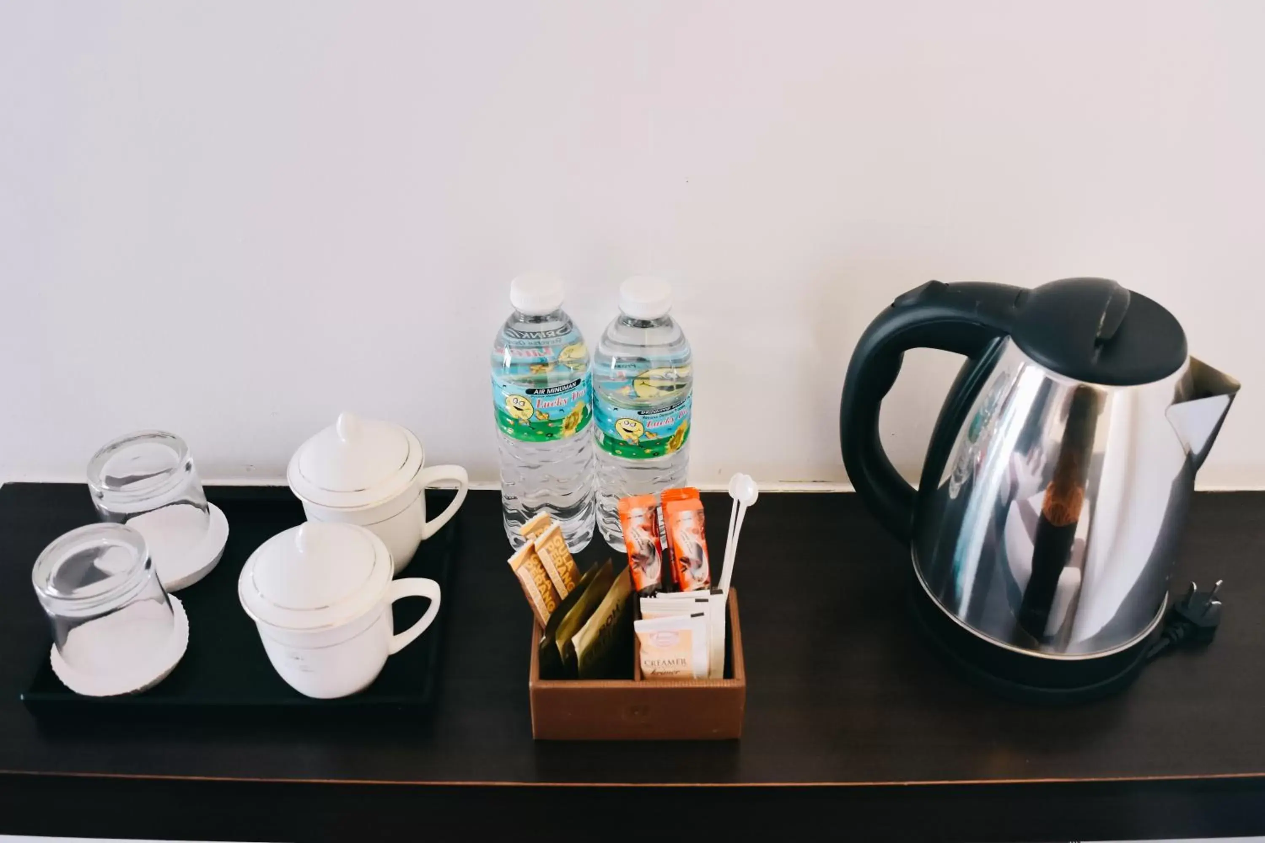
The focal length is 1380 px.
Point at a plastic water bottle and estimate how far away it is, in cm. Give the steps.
Location: (543, 412)
Edge pixels: (533, 273), (571, 549)
Apparent size = √((571 − 533)² + (549 − 273)²) = 279 px
Actual size ≈ 19.1 cm
Depth = focal length × actual size ÷ apparent size = 1380 × 19.1 ÷ 279 = 94.5 cm
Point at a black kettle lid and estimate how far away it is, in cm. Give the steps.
Location: (1098, 333)
Edge pixels: (1015, 314), (1185, 352)
Apparent size = √((1185 − 1015)² + (352 − 314)²) = 174 px
Actual size ≈ 10.3 cm
Depth = focal length × actual size ÷ apparent size = 1380 × 10.3 ÷ 174 = 81.7 cm
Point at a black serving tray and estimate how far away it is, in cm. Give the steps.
Location: (237, 642)
Edge pixels: (20, 695), (449, 597)
Apparent size = √((449 − 20)² + (695 − 597)²) = 440 px
Actual size ≈ 29.1 cm
Depth = focal length × actual size ÷ apparent size = 1380 × 29.1 ÷ 440 = 91.3 cm
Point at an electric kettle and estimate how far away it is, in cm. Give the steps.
Location: (1041, 475)
Edge pixels: (1026, 290), (1053, 699)
Apparent size = √((1053 − 1026)² + (699 − 290)²) = 410 px
Actual size ≈ 25.0 cm
Depth = focal length × actual size ÷ apparent size = 1380 × 25.0 ÷ 410 = 84.1 cm
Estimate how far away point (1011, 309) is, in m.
0.836
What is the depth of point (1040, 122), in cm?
90.6
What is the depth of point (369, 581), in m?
0.849
